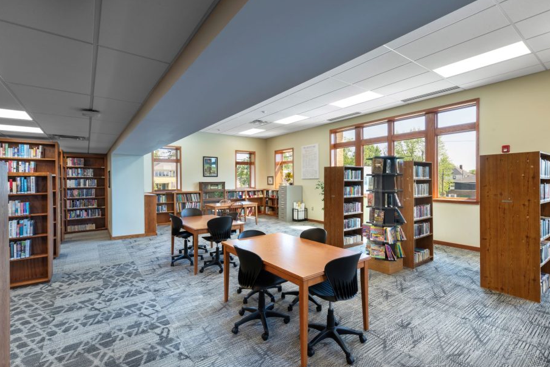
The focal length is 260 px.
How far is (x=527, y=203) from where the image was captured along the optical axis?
3109 mm

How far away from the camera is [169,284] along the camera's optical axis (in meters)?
4.05

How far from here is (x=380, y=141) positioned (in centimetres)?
690

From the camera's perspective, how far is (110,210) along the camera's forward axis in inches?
290

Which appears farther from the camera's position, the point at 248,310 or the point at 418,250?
the point at 418,250

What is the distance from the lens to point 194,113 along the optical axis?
3126 mm

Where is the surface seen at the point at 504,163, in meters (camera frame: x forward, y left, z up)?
(3.29, -3.03, 0.27)

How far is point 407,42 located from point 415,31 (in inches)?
9.5

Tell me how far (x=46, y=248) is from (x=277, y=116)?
5.56 m

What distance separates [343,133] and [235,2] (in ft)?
23.8

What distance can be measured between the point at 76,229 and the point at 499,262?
33.2ft

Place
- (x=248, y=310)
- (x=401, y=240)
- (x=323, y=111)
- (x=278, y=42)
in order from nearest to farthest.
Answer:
(x=278, y=42) → (x=248, y=310) → (x=401, y=240) → (x=323, y=111)

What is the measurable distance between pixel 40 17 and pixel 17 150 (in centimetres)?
542

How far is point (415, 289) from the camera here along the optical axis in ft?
11.7

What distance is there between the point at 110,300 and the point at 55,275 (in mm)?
1756

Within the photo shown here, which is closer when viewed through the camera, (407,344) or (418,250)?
(407,344)

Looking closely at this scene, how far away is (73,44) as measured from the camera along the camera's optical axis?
1.94 m

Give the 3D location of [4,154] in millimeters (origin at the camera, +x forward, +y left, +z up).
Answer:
(5503, 5298, 590)

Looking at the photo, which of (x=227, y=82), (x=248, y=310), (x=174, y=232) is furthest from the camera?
(x=174, y=232)

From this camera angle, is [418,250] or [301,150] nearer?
[418,250]

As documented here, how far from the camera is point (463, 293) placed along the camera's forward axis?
3390 millimetres

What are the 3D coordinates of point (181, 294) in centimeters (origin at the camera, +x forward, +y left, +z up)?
(371, 126, -151)

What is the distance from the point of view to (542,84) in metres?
4.20
